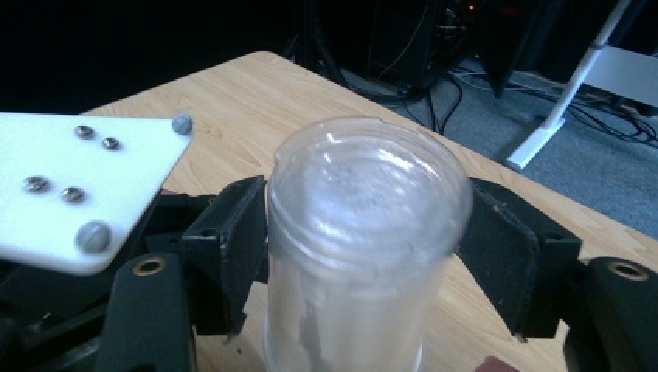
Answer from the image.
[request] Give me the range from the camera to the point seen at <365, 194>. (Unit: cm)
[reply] 9.1
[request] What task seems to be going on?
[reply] The gripper seems to be grasping a clear plastic container.
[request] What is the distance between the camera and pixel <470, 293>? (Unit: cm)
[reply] 26.9
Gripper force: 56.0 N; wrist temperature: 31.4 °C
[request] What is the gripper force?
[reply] 56.0 N
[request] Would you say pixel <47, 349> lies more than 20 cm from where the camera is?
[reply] no
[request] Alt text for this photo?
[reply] A clear plastic container sits between two black gripper jaws above a light wooden table.
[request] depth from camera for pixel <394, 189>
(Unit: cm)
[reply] 9.3
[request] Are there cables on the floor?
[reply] Yes, dark cables are lying on the floor.
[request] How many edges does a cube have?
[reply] Twelve edges
